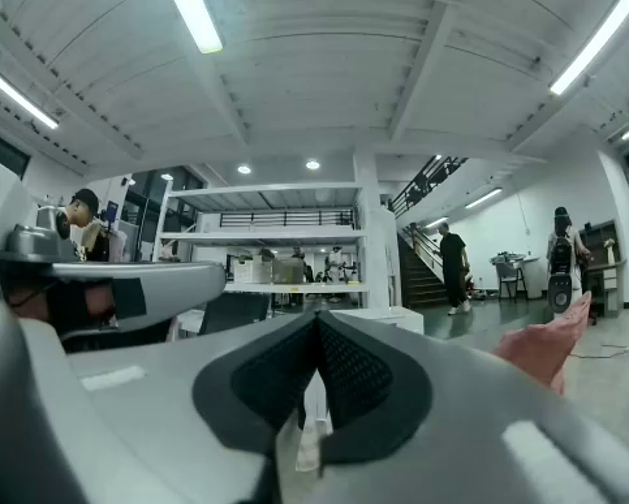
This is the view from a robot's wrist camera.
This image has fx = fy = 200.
[request] Please compare the point at column 332, row 209 and the point at column 253, row 54 and say which is nearer to the camera.
[reply] The point at column 253, row 54.
[request] Give me the depth of the point at column 491, row 138.
[reply] 196 cm.
[request] Say which is nearer to the lens: the point at column 246, row 119 or the point at column 175, row 60.
[reply] The point at column 175, row 60.
